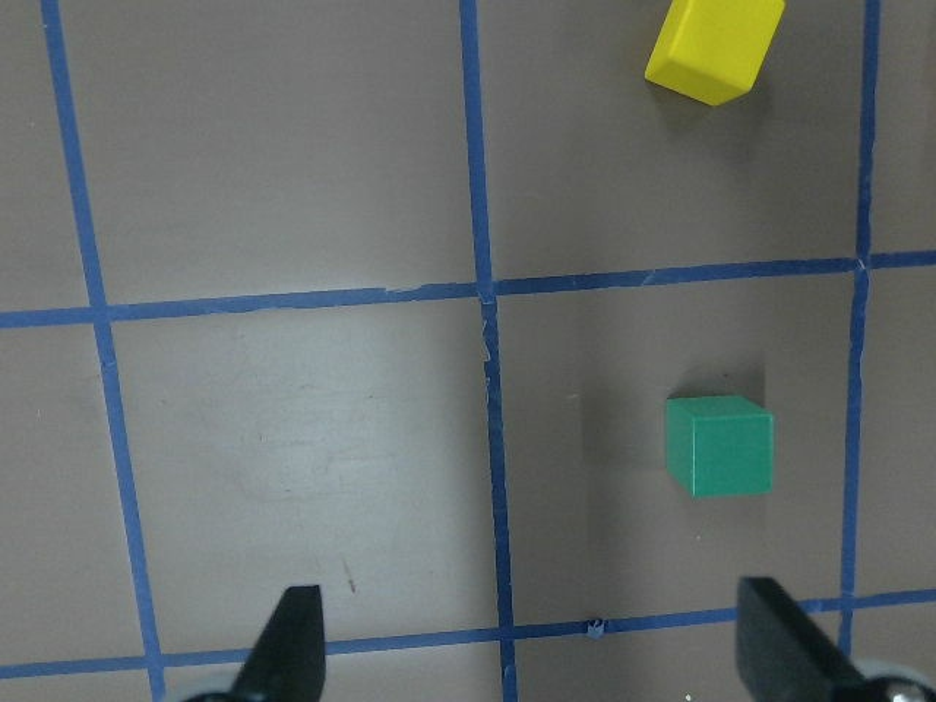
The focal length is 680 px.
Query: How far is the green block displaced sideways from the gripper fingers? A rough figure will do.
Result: Right 0.13 m.
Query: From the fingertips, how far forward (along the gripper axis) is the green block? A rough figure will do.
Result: Approx. 0.24 m.
